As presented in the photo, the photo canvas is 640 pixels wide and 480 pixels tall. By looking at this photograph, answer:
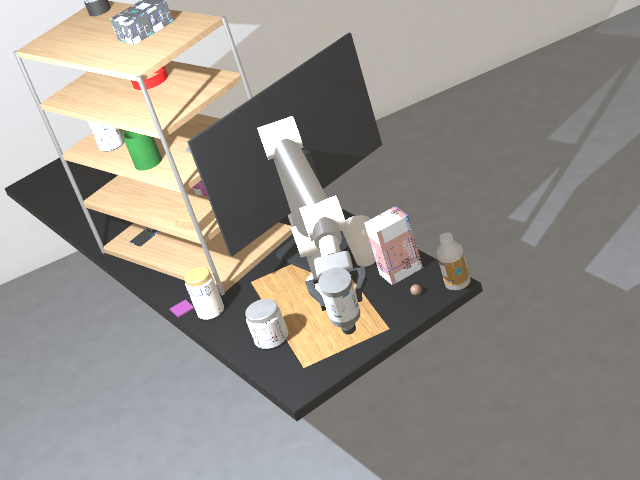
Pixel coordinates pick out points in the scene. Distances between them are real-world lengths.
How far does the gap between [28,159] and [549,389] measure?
2.371 meters

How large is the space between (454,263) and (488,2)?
2.861 meters

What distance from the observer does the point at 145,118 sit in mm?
3216

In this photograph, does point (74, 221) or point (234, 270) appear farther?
point (74, 221)

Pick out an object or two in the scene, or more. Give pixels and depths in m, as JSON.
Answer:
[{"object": "box", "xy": [199, 212], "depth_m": 3.355}, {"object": "cup", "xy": [359, 240], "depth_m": 3.266}]

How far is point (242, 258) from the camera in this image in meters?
3.474

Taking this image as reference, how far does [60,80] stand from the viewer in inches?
203.70

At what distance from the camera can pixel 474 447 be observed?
395.7cm

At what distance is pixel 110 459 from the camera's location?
436.5cm

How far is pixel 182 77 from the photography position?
3.354 metres

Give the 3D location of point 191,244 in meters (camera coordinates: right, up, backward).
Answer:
(-0.353, -0.012, -3.600)

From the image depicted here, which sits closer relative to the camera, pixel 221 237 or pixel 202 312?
pixel 202 312

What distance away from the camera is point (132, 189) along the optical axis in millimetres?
3610

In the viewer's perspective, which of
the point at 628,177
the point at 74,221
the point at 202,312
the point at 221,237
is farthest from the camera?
the point at 628,177

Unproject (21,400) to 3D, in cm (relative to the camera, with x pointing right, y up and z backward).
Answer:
(-108.7, -58.4, -477.1)

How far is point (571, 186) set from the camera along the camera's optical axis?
16.245ft

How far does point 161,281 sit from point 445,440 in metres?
1.076

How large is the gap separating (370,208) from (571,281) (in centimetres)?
100.9
